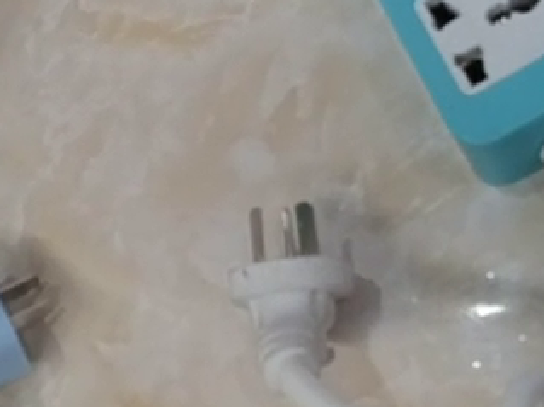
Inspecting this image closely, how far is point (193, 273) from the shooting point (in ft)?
0.890

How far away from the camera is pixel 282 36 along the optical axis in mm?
283

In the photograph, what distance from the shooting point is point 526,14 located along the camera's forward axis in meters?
0.215

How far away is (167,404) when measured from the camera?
26.2 cm

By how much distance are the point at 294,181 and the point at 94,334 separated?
0.273ft

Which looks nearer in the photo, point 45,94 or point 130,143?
point 130,143

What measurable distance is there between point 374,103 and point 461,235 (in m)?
0.050

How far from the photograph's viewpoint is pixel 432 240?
241 mm

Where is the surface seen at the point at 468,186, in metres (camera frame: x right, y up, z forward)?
(0.055, 0.005, 0.241)

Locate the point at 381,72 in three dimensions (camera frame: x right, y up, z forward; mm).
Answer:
(34, 40, 264)

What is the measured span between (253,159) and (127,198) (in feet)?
0.156

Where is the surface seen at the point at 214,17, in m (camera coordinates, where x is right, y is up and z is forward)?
(-0.020, 0.064, 0.297)

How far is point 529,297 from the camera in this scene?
8.88 inches

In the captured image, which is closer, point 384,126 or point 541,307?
point 541,307

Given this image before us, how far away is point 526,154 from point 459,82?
1.01 inches

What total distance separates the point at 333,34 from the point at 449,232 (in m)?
0.077

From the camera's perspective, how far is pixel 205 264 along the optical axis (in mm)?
270

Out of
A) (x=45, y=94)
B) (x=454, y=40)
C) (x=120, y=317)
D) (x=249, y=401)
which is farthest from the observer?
(x=45, y=94)

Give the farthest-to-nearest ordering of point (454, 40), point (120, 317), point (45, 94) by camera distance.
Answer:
point (45, 94), point (120, 317), point (454, 40)

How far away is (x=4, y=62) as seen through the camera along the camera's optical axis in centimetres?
33.7

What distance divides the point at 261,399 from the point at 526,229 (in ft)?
0.291

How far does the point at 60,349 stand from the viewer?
0.933ft

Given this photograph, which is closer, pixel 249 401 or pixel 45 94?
pixel 249 401
